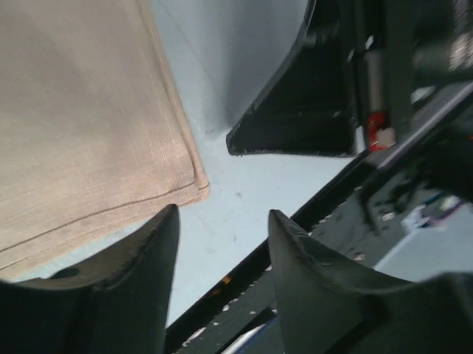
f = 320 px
Find the left/right offset of the fabric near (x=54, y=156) relative to the tips of the gripper. No need to be exact.
Answer: 96 millimetres to the left, roughly.
How far forward until the jaws are level with the fabric? No need to be exact.
Answer: The fabric is 44 millimetres ahead.
